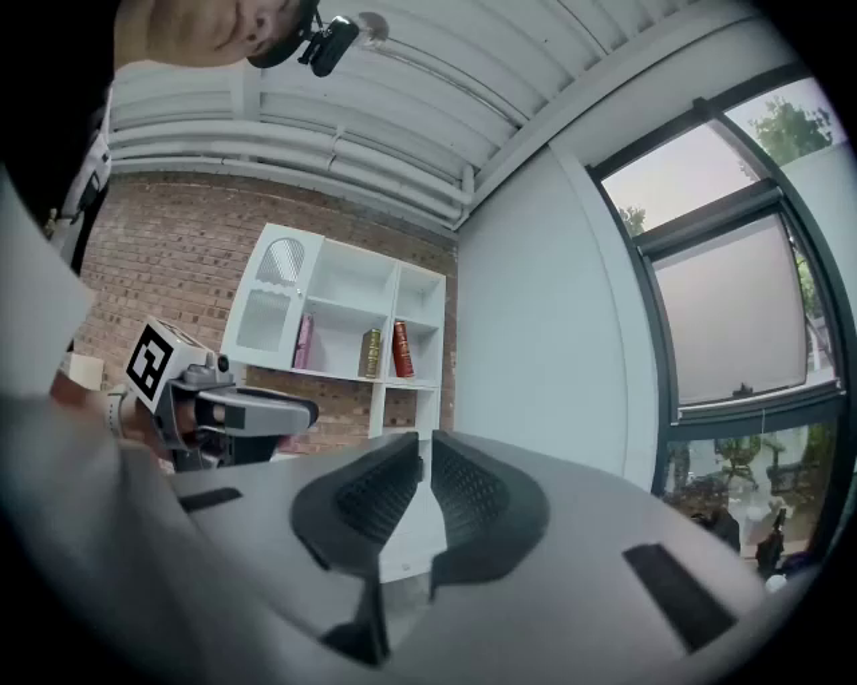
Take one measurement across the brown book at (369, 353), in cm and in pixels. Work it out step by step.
True size ≈ 21.6 cm
Endpoints: (367, 377), (372, 330)
Size in the image = √((372 - 367)² + (377 - 330)²) = 47 px
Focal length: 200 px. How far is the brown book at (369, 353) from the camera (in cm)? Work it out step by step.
Distance = focal length × true size / size in the image = 200 × 21.6 / 47 = 91.9 cm
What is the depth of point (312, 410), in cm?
16.4
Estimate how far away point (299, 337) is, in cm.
75.5
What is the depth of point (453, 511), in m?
0.082
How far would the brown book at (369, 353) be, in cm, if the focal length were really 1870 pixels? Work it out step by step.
Distance = focal length × true size / size in the image = 1870 × 21.6 / 47 = 859.4 cm
